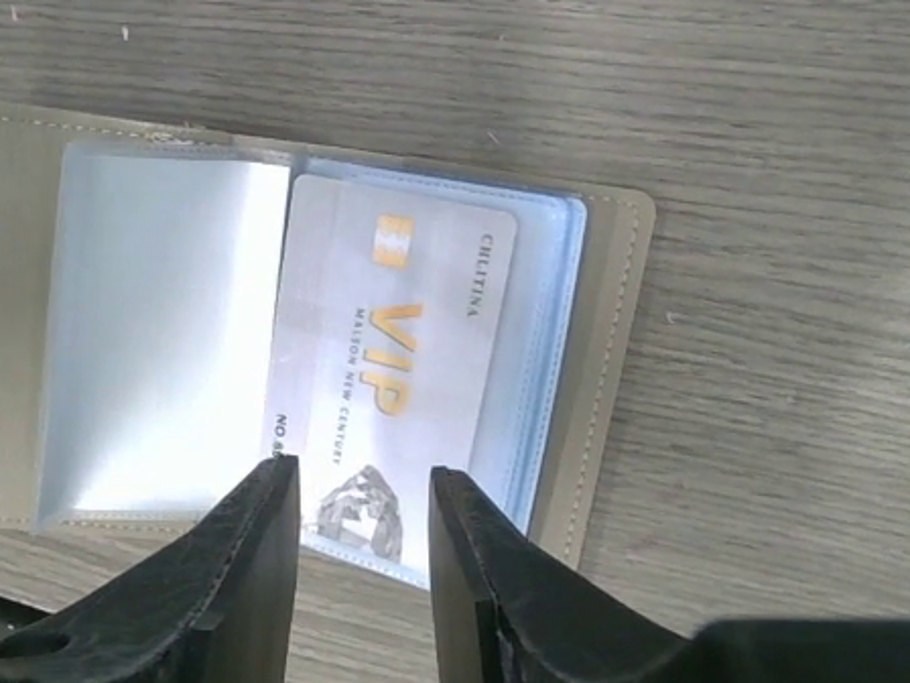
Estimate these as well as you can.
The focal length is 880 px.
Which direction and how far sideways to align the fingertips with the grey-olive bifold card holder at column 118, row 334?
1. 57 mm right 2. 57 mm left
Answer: 2
